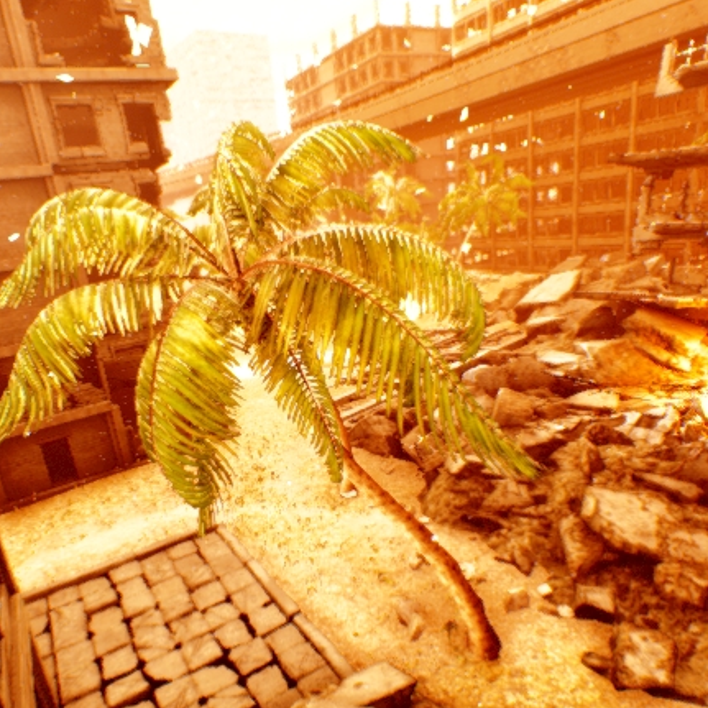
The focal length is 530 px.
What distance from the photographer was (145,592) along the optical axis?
13.0 m

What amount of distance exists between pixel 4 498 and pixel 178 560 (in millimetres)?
10100

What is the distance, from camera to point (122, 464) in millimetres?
21714

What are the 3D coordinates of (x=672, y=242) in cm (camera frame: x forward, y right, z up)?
(4862, 2636, 915)

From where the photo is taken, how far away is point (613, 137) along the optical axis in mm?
50688

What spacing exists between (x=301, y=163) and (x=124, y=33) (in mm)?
21129

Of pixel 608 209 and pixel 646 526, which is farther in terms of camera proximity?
pixel 608 209

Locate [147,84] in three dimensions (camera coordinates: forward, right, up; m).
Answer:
(20.66, -8.29, 10.61)

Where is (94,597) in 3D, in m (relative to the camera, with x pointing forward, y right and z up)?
(12.87, -6.92, -6.49)

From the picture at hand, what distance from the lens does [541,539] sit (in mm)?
13894

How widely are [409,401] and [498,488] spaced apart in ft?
26.4

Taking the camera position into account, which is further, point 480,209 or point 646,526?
point 480,209

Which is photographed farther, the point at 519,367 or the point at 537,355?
the point at 537,355

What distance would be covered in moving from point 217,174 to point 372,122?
5040 centimetres

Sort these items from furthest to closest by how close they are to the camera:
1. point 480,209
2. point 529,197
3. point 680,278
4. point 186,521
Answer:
point 529,197 → point 480,209 → point 680,278 → point 186,521

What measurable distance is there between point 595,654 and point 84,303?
37.4 feet

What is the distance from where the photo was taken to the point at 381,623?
471 inches

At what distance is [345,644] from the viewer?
1138cm

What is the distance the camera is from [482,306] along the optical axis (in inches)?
387

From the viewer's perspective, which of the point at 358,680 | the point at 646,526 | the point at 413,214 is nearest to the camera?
the point at 358,680

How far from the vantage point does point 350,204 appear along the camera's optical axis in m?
16.8

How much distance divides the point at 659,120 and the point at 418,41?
1486 inches

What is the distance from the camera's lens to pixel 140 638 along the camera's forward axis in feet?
37.4
